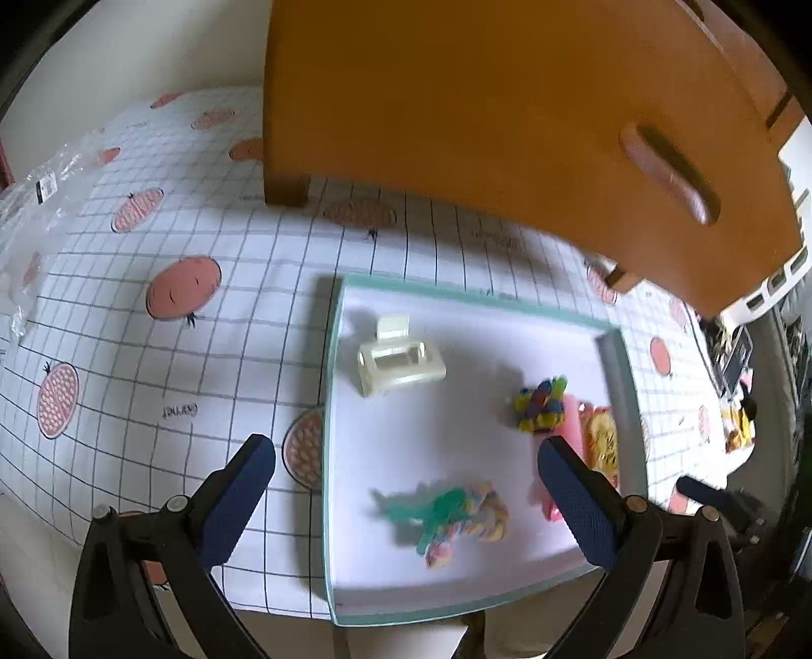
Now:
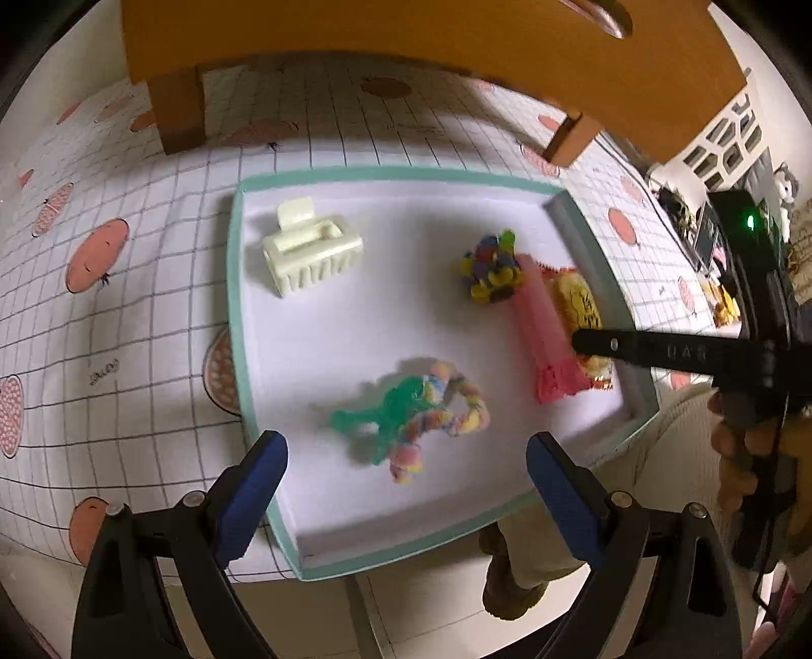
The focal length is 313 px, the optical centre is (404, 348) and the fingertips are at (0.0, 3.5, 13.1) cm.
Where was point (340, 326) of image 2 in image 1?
[410, 434]
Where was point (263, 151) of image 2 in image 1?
[363, 238]
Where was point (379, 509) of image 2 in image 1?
[408, 581]
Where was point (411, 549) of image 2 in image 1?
[430, 616]
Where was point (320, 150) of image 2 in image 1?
[415, 251]
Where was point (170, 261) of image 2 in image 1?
[263, 329]
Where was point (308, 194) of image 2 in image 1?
[404, 307]
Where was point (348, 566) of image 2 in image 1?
[377, 619]
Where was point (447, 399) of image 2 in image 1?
[481, 512]
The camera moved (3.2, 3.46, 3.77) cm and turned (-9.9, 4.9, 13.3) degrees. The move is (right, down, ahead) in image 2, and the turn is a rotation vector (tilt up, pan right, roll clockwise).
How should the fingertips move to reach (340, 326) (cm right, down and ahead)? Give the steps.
Same point in image 1: (410, 434)
Lens distortion: small
Corrected for the turn = (410, 434) rotated by (9.9, -4.9, -13.3) degrees = (396, 378)
Disparity in x = 396 − 340 = 56 px
Pixels from centre = 396 − 404 = -8 px
Depth = (focal length × move right − pixels from centre × move ahead) / disparity = (313 × 3.2 − (-8) × 3.77) / 56 = (1001.6 − (-30.16)) / 56 = 1031.76 / 56 = 18.4 cm
Right of the camera = (x − centre x) × depth / focal length = (340 − 404) × 18.4 / 313 = -3.8 cm
Down from the camera = (y − centre y) × depth / focal length = (326 − 348) × 18.4 / 313 = -1.3 cm
From the fingertips = (right, down, depth) − fingertips = (-3.8, -1.3, 18.4) − (0.0, 3.5, 13.1) = (-3.8, -4.8, 5.3) cm
Is that point where the fingertips would close? no
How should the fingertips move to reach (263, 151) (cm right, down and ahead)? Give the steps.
Same point in image 1: (363, 238)
Lens distortion: too large to triangulate
Depth ≈ 19.8 cm
Right of the camera ≈ -11.5 cm
Down from the camera ≈ -16.1 cm
From the fingertips = (right, down, depth) − fingertips = (-11.5, -16.1, 19.8) − (0.0, 3.5, 13.1) = (-11.5, -19.6, 6.7) cm
Is that point where the fingertips would close? no
